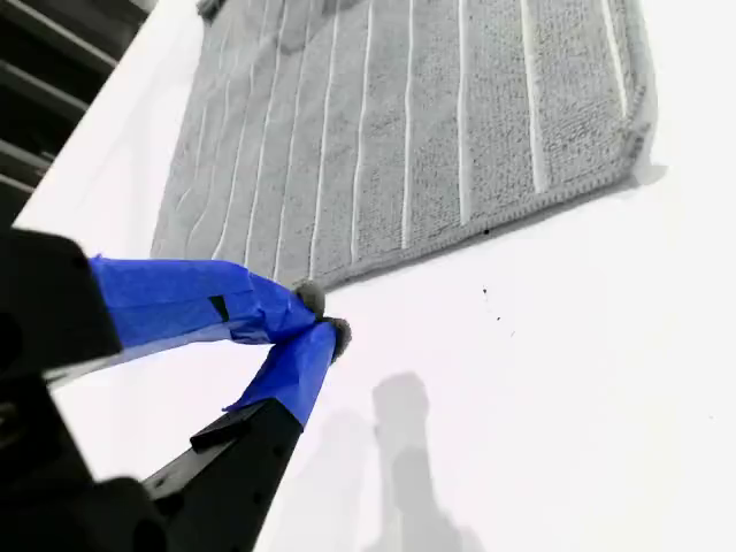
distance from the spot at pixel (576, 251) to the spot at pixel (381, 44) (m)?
0.157
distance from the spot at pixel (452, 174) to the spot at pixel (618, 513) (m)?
0.119
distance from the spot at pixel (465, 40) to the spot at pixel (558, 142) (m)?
0.073
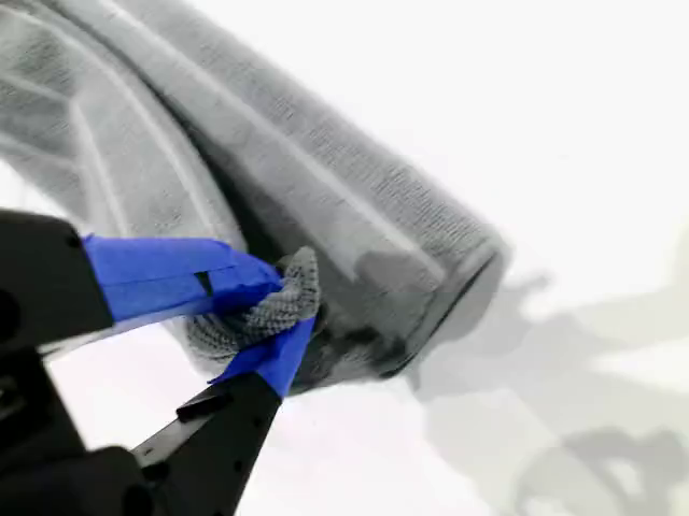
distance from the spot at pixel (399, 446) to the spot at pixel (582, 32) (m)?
0.158
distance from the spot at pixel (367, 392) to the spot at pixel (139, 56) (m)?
0.168
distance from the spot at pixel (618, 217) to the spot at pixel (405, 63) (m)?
0.086
